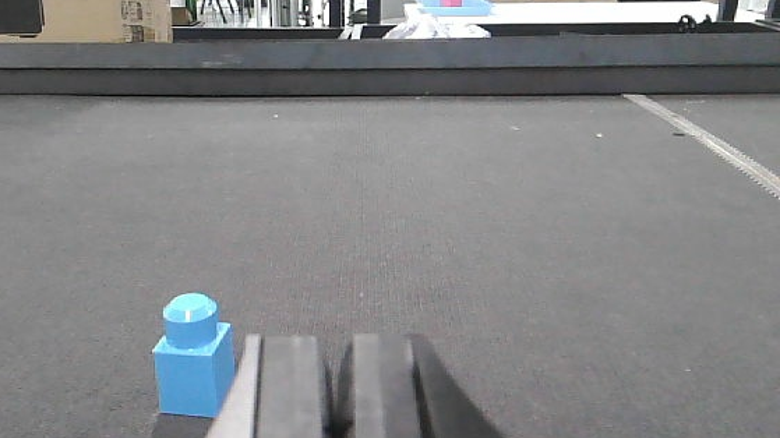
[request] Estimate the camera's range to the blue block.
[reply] about 14 inches
